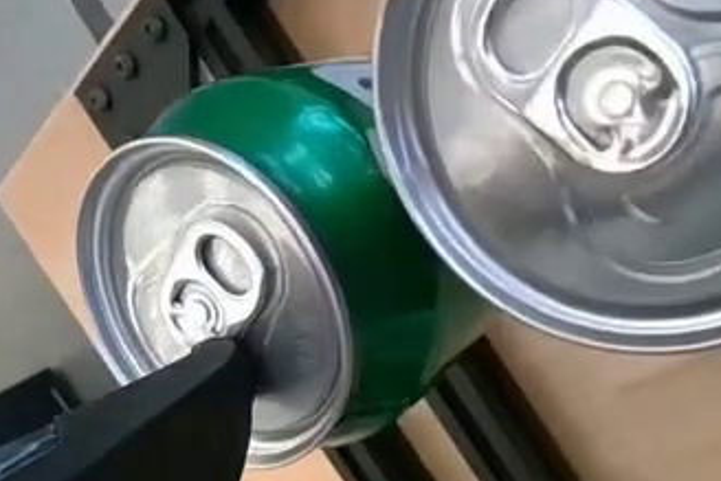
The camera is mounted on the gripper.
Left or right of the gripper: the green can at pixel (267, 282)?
left
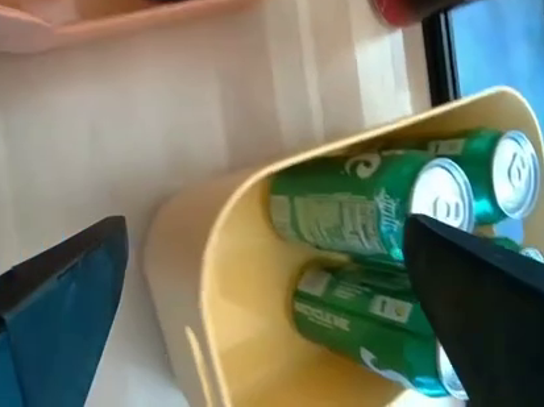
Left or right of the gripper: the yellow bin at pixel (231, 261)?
left
